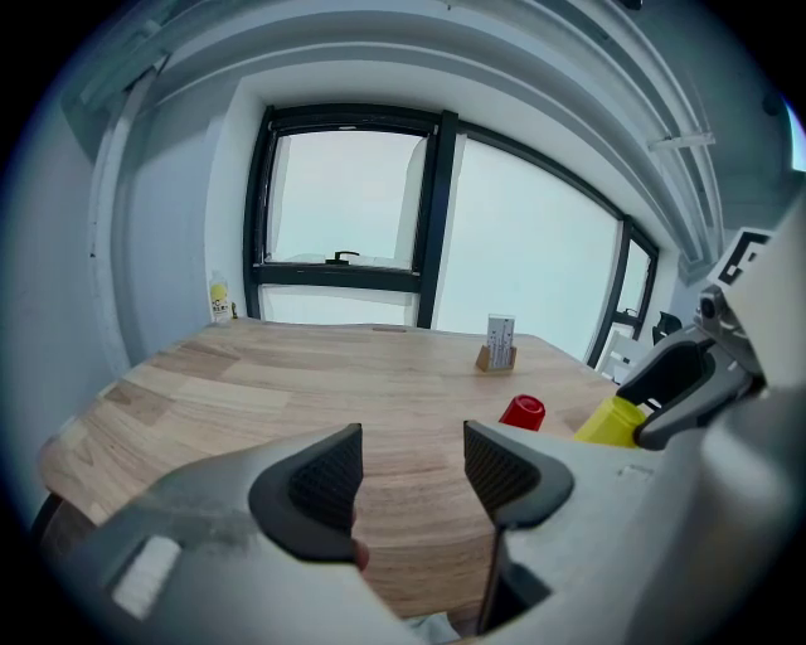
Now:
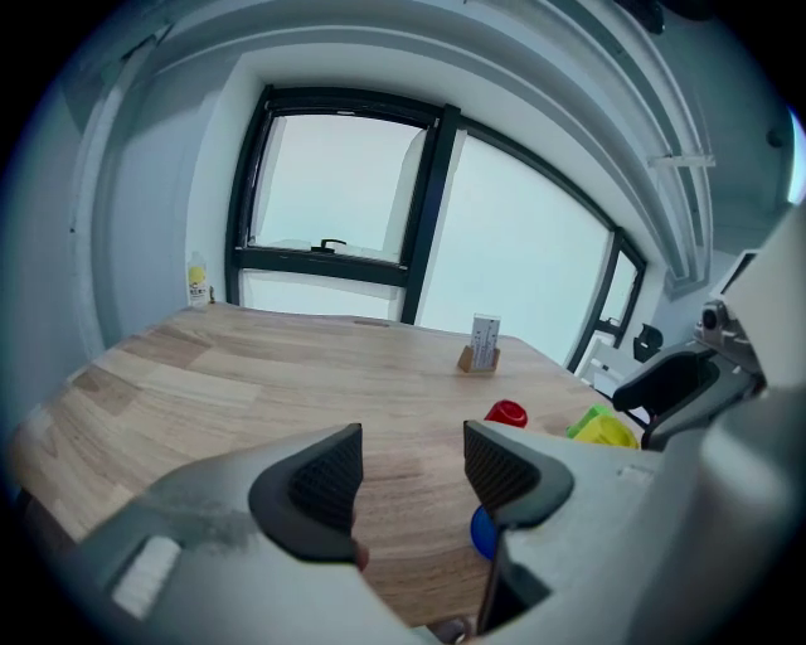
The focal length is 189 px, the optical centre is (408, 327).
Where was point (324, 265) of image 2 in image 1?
[339, 276]
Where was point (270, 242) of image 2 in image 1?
[285, 257]
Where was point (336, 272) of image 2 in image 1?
[352, 283]
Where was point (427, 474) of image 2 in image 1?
[452, 467]
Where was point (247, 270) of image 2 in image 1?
[266, 285]
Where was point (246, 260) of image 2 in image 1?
[264, 276]
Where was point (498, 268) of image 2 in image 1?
[509, 267]
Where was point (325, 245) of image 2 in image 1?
[339, 257]
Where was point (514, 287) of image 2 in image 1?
[527, 285]
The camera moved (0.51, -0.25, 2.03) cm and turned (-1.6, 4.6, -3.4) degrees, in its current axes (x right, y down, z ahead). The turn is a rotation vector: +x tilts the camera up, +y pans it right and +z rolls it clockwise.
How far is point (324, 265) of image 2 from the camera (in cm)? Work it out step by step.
In image 1: (339, 276)
Lens distortion: small
Corrected for the turn = (339, 276) rotated by (1.6, -4.6, 3.4) degrees = (324, 264)
Disparity in y = 264 - 265 = -1 px, too small to triangulate
Depth: about 80.9 cm
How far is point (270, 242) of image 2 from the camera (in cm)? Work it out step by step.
In image 1: (285, 257)
Lens distortion: too large to triangulate
Depth: about 77.8 cm
